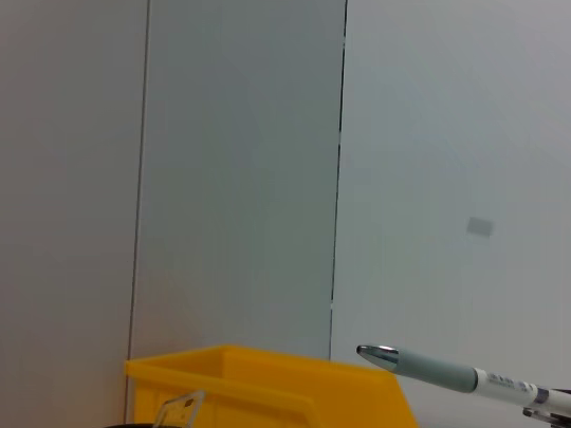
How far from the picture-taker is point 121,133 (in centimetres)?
55.7

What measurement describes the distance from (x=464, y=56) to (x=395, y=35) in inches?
3.96

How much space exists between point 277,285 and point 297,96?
0.241 metres

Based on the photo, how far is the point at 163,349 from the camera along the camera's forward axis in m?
0.609

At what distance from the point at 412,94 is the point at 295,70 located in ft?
0.579

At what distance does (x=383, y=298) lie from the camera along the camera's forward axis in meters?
0.892

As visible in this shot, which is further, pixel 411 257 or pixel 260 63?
pixel 411 257

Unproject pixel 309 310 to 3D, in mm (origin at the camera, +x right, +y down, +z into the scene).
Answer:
(32, 130, 866)

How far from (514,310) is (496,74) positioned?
0.300 meters

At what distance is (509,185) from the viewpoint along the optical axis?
2.716 feet

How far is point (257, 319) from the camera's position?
0.752m

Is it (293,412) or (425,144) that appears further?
(425,144)

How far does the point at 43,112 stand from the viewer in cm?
48.8

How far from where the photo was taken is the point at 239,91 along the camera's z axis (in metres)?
0.711

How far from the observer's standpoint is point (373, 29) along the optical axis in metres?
0.916

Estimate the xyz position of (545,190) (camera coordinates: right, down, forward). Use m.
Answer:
(0.318, -0.028, 0.809)

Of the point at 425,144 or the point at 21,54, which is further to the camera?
the point at 425,144

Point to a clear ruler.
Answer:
[178,416]
